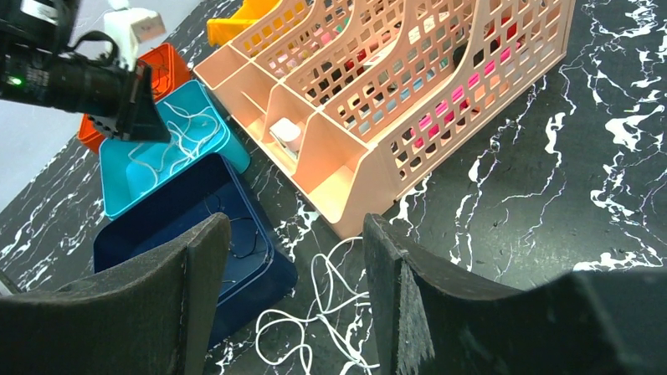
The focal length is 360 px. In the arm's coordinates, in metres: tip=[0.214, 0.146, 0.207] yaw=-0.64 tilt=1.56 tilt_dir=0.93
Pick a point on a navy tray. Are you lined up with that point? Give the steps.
Navy tray: pixel (207, 190)
Going straight down, the gripper lands at: (396, 342)
Gap right in the image: about -0.206 m
Gap up in the image: about 0.202 m
Image right, in the arm's axes = (cos(yaw), sin(yaw)) = (cos(-0.64), sin(-0.64)) = (0.802, -0.597)
Image up, in the arm's axes = (-sin(yaw), cos(yaw)) = (0.597, 0.802)
Move = gap right * image right + gap up * image up = -0.206 * (0.802, -0.597) + 0.202 * (0.597, 0.802) = (-0.045, 0.285) m
Goal = tip + move = (0.214, 0.146) + (-0.045, 0.285) = (0.169, 0.431) m
Length of the move = sqrt((-0.045)^2 + 0.285^2) = 0.289 m
Lined up (within 0.02 m)? 0.289 >= 0.02, so no
